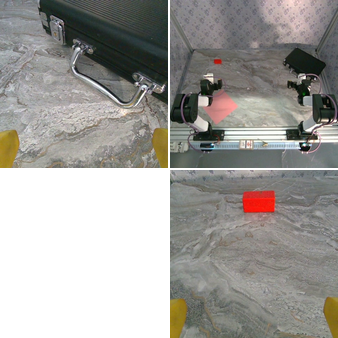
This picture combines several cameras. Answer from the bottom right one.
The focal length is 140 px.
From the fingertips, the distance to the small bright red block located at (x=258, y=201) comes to 21 centimeters.
